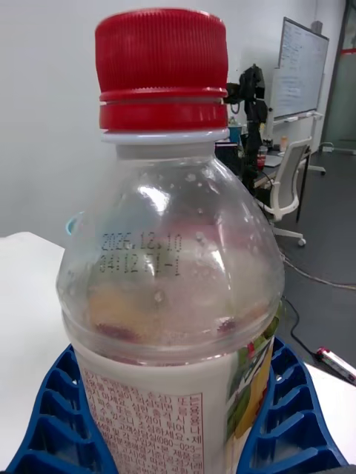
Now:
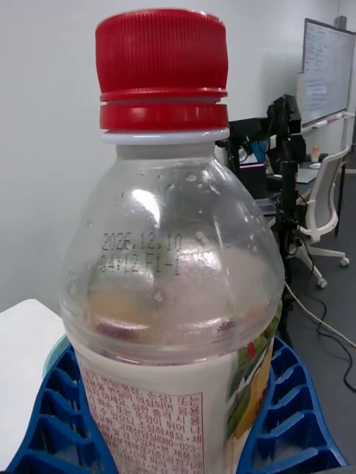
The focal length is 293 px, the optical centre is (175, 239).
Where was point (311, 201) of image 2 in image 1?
[276, 182]
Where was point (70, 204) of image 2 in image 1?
[55, 162]
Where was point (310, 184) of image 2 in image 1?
[276, 167]
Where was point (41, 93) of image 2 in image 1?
[35, 52]
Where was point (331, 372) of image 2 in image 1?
[280, 327]
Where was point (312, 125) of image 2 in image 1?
[284, 119]
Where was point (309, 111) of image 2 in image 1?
[282, 106]
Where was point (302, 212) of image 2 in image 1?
[266, 191]
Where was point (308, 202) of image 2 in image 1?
[273, 183]
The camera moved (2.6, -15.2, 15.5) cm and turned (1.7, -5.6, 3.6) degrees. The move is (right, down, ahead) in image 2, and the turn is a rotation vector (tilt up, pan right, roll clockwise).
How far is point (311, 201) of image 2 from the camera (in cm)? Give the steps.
Match in image 1: (276, 182)
Lens distortion: small
With the camera's turn undone = (276, 182) rotated by (-1.7, 5.6, -3.6) degrees = (305, 182)
Disparity in y = 182 − 201 = -19 px
Pixels from centre = 182 − 239 = -57 px
Depth = (focal length × move down − pixels from centre × move ahead) / disparity = (293 × (-15.2) − (-57) × 15.5) / (-19) = (-4453.6 − (-883.5)) / (-19) = -3570.1 / (-19) = 187.9 cm
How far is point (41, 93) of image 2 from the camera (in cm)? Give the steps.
Match in image 1: (35, 52)
Lens distortion: too large to triangulate
Depth ≈ 130.0 cm
